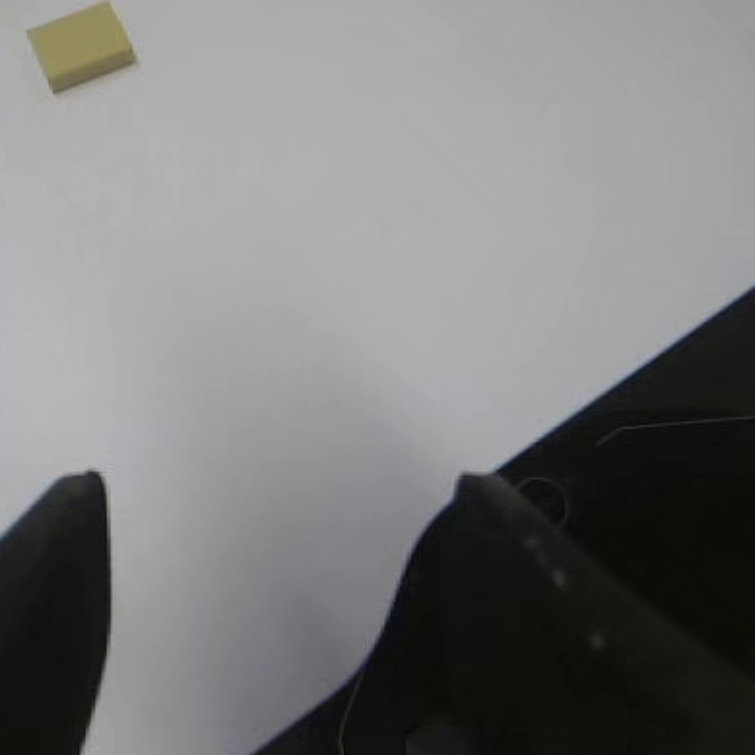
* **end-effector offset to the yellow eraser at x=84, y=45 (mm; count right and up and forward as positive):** (-64, 32, 243)
